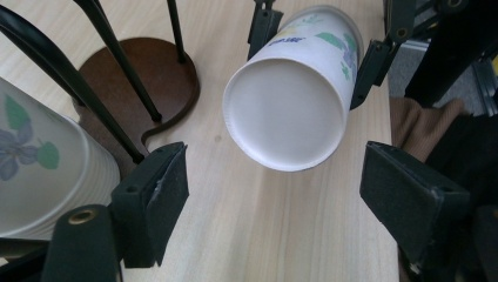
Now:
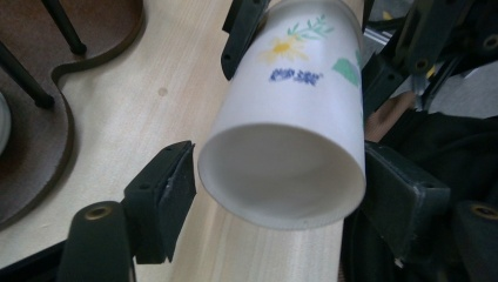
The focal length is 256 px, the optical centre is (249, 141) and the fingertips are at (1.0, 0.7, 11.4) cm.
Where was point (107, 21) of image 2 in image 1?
[173, 94]
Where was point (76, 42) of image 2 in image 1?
[155, 113]
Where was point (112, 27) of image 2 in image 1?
[177, 97]
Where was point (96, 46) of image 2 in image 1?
[168, 113]
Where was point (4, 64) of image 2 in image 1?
[114, 133]
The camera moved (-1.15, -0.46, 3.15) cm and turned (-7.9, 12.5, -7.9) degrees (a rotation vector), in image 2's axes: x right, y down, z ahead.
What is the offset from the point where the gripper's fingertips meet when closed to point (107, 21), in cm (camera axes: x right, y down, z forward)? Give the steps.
Match in image 1: (173, 94)
Lens distortion: small
Corrected for the turn = (173, 94) rotated by (7.9, -12.5, 7.9) degrees = (113, 34)
Disparity in y = 34 - 21 = 13 px
Pixels from centre = 34 - 141 = -107 px
Depth = (focal length × move down - pixels from centre × move ahead) / disparity = (256 × (-0.46) - (-107) × 3.15) / 13 = (-117.76 - (-337.05)) / 13 = 219.29 / 13 = 16.9 cm
Right of the camera = (x - centre x) × depth / focal length = (107 - 249) × 16.9 / 256 = -9.4 cm
Down from the camera = (y - centre y) × depth / focal length = (21 - 141) × 16.9 / 256 = -7.9 cm
From the fingertips = (right, down, depth) - fingertips = (-9.4, -7.9, 16.9) - (1.0, 0.7, 11.4) = (-10.4, -8.6, 5.5) cm
Is that point where the fingertips would close? no
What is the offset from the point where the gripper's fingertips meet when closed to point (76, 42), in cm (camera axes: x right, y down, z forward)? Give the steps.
Match in image 1: (155, 113)
Lens distortion: small, but there's too little parallax to triangulate reliably
Depth by eye ≈ 14.3 cm
Right of the camera ≈ -9.8 cm
Down from the camera ≈ -5.6 cm
From the fingertips = (right, down, depth) - fingertips = (-9.8, -5.6, 14.3) - (1.0, 0.7, 11.4) = (-10.8, -6.3, 2.9) cm
Is that point where the fingertips would close? no
